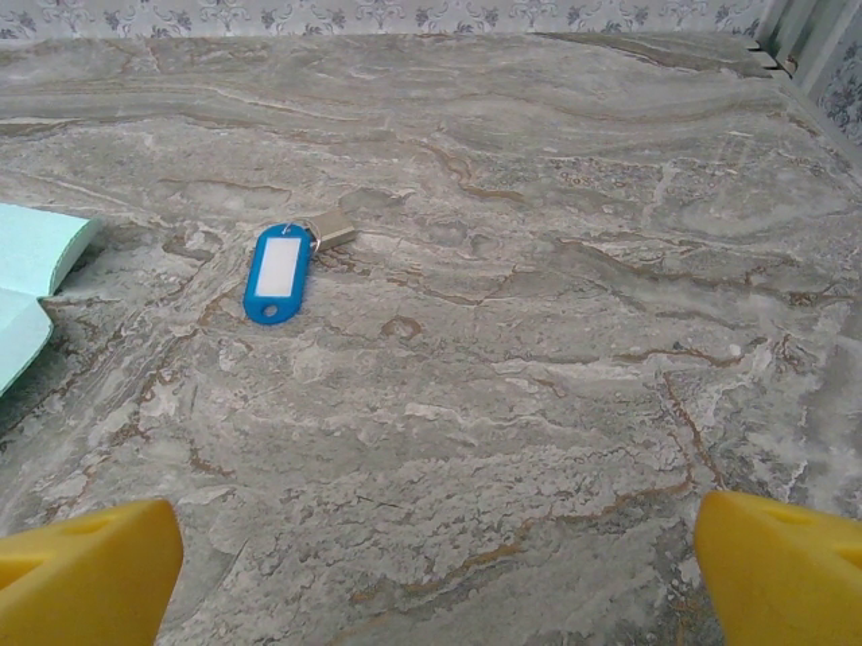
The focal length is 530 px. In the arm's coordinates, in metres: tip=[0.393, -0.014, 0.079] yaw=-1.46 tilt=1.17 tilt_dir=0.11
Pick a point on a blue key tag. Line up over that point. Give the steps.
Blue key tag: pixel (283, 252)
Spot straight below the gripper: (438, 611)
Gap right in the image ~ -0.062 m
Gap up in the image ~ 0.131 m
Image right, in the arm's axes = (cos(yaw), sin(yaw)) = (cos(-1.46), sin(-1.46)) = (0.111, -0.994)
Image up, in the arm's axes = (-sin(yaw), cos(yaw)) = (0.994, 0.111)
Move = gap right * image right + gap up * image up = -0.062 * (0.111, -0.994) + 0.131 * (0.994, 0.111) = (0.123, 0.076) m
New position = tip + move = (0.393, -0.014) + (0.123, 0.076) = (0.516, 0.062) m
Length of the move = sqrt(0.123**2 + 0.076**2) = 0.145 m
Lined up before the move (within 0.02 m)? 0.145 >= 0.02, so no
